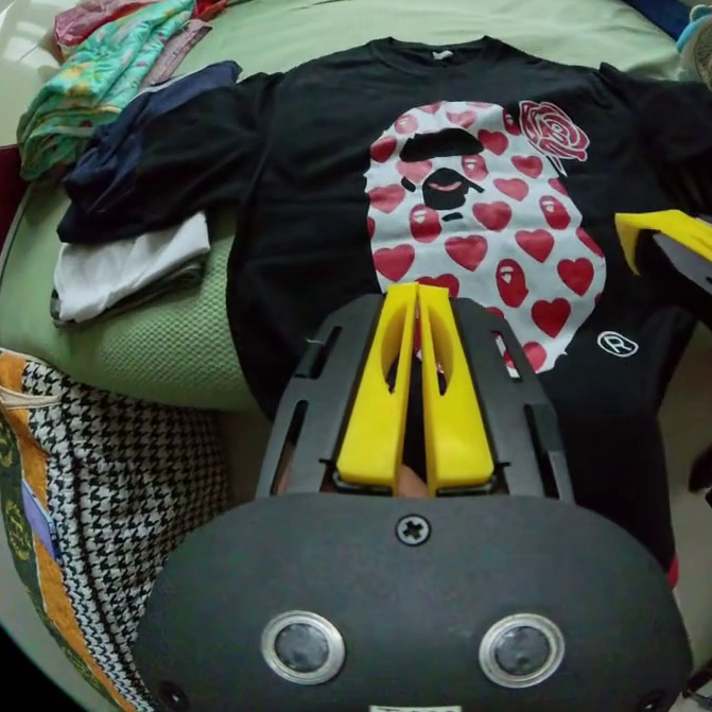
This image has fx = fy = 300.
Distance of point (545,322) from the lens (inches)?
8.6 inches
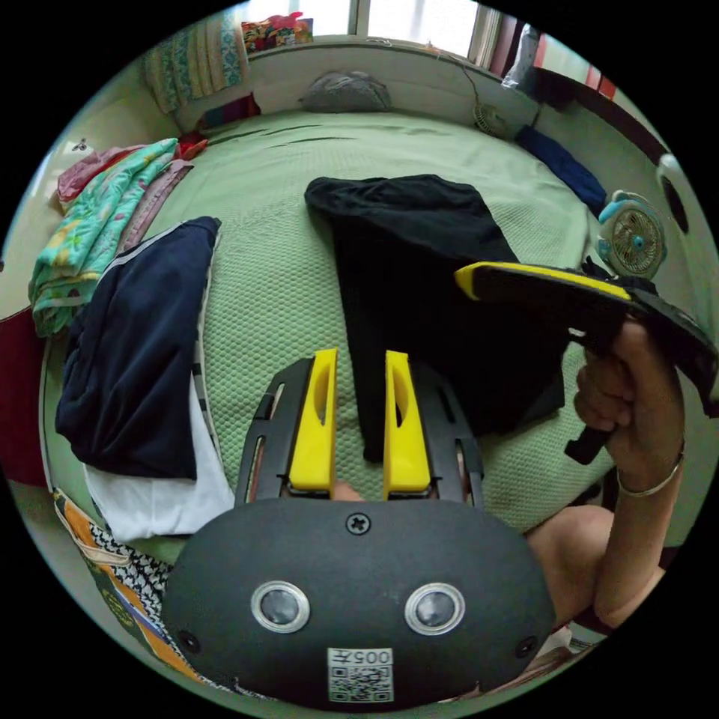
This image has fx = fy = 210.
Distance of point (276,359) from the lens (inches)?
7.0 inches
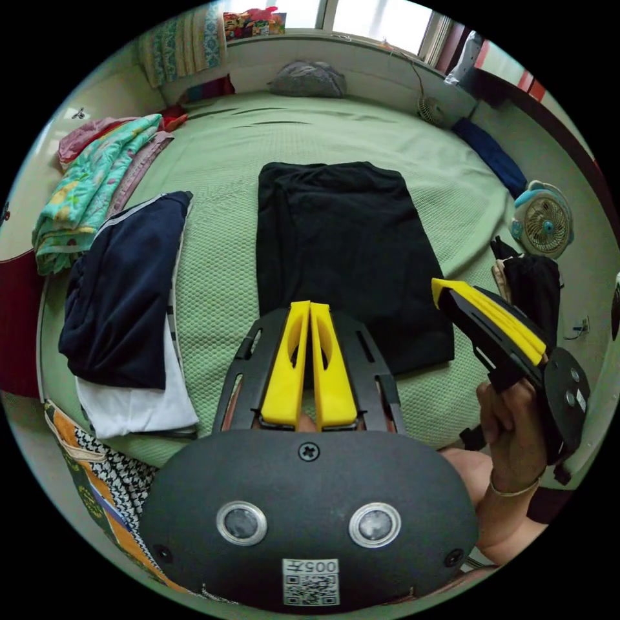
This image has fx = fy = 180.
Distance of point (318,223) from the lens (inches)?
9.3 inches
